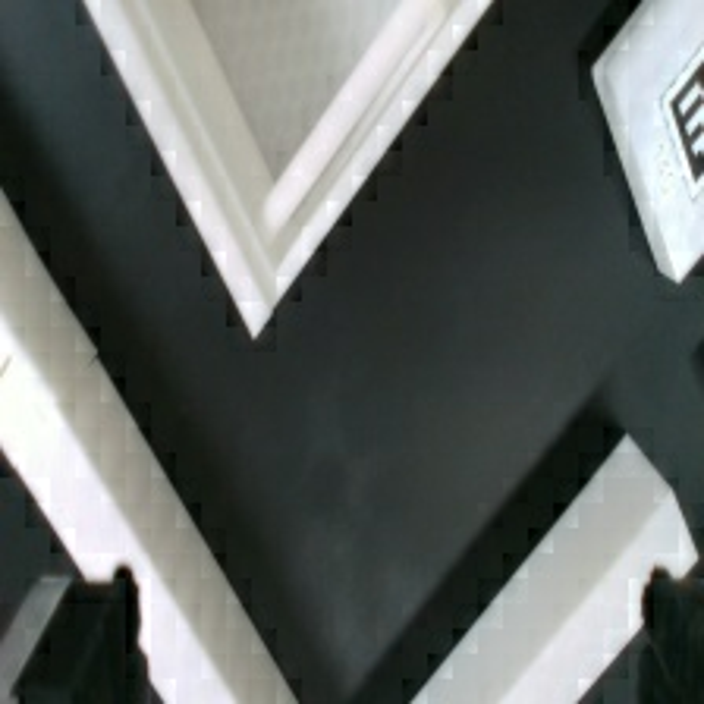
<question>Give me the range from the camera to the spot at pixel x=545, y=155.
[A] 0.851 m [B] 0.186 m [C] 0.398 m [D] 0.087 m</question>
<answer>[B]</answer>
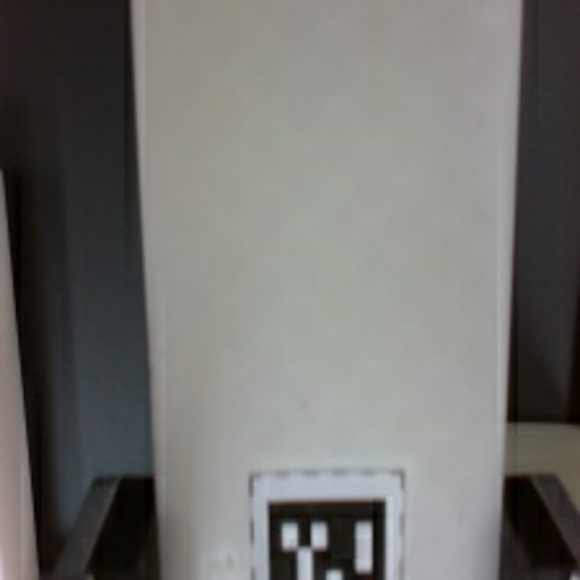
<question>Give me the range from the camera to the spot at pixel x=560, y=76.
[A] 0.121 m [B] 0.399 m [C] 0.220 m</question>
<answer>[C]</answer>
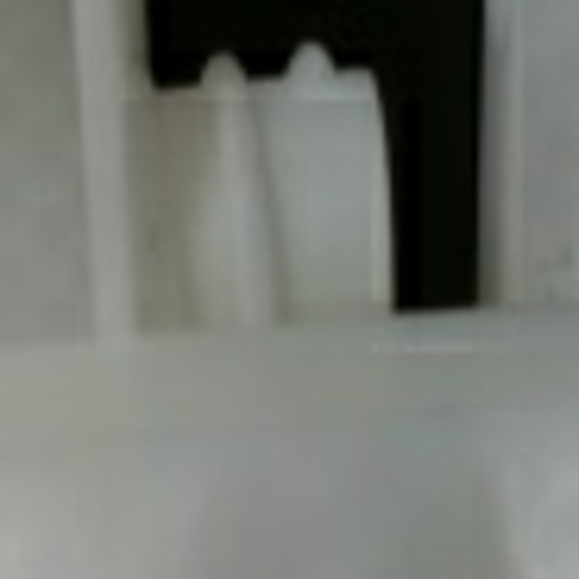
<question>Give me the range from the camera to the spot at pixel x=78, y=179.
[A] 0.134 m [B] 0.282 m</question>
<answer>[A]</answer>
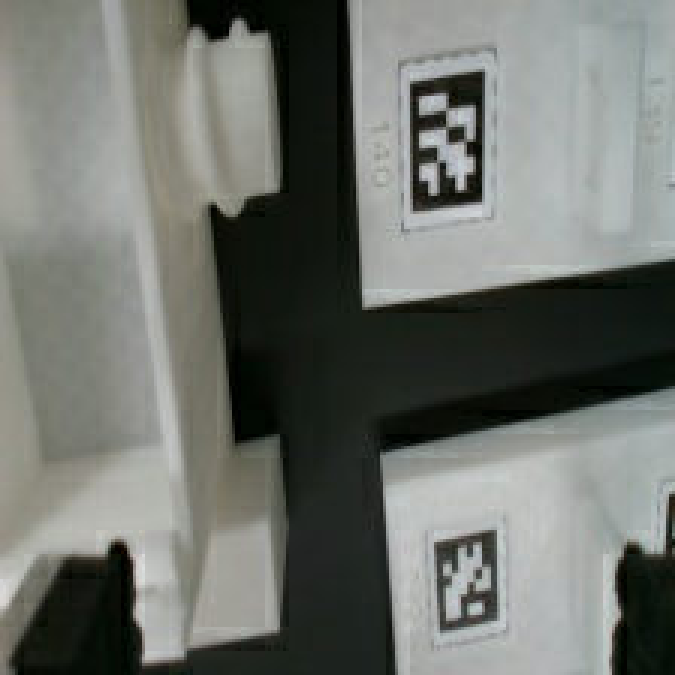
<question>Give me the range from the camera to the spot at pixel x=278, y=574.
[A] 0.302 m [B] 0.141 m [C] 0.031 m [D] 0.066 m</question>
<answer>[B]</answer>
